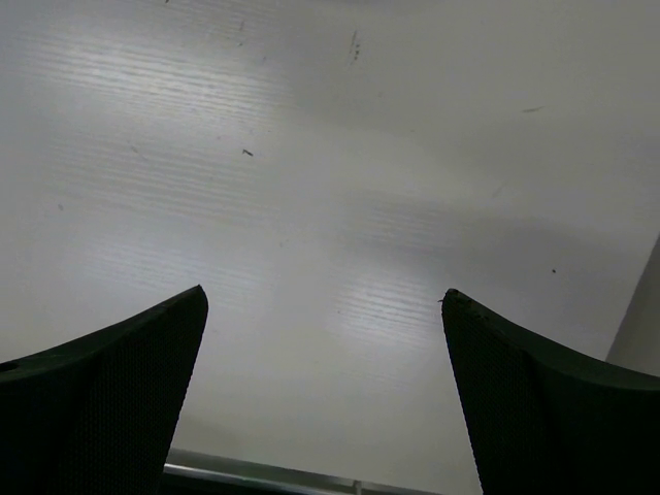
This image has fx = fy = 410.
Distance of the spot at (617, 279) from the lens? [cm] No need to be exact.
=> 28 centimetres
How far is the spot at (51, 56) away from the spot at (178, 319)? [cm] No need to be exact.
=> 24 centimetres
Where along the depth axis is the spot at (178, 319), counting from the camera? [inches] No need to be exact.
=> 5 inches
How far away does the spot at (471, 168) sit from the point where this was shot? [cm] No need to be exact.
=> 27 centimetres
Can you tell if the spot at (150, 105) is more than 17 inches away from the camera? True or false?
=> false
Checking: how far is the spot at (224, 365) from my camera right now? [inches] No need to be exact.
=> 12 inches
